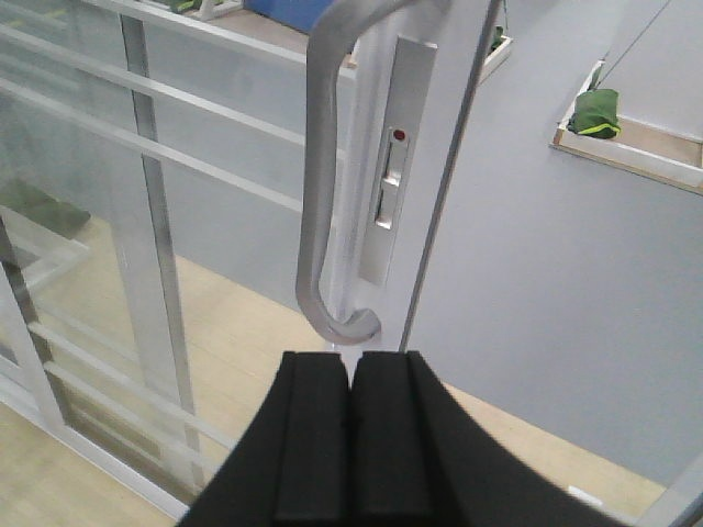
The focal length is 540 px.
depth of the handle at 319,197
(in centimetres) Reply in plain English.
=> The handle at 319,197 lies at roughly 36.8 centimetres from the camera.
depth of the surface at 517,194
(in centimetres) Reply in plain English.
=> The surface at 517,194 lies at roughly 218.6 centimetres from the camera.
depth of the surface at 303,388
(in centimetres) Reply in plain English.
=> The surface at 303,388 lies at roughly 10.0 centimetres from the camera.
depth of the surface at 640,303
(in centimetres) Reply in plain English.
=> The surface at 640,303 lies at roughly 175.1 centimetres from the camera.
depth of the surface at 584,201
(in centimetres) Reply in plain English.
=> The surface at 584,201 lies at roughly 220.0 centimetres from the camera.
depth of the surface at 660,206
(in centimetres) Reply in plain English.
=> The surface at 660,206 lies at roughly 224.3 centimetres from the camera.
